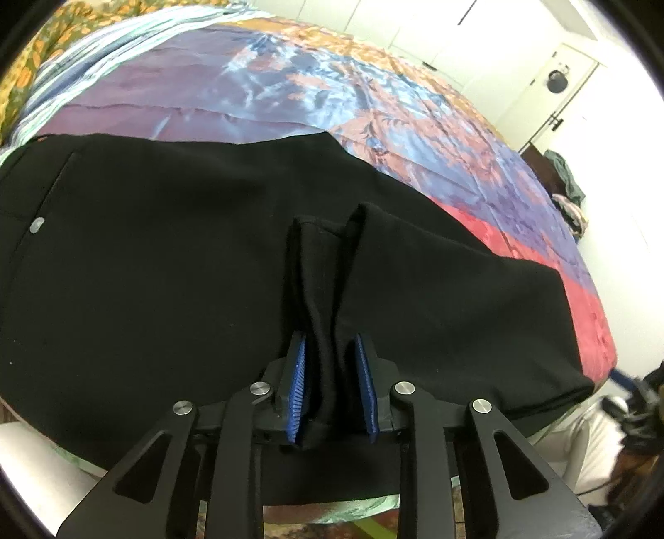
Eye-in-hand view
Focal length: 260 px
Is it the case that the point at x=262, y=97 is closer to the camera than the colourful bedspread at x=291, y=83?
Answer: yes
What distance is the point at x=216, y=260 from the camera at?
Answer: Its depth is about 0.120 m.
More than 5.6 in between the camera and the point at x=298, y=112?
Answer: yes
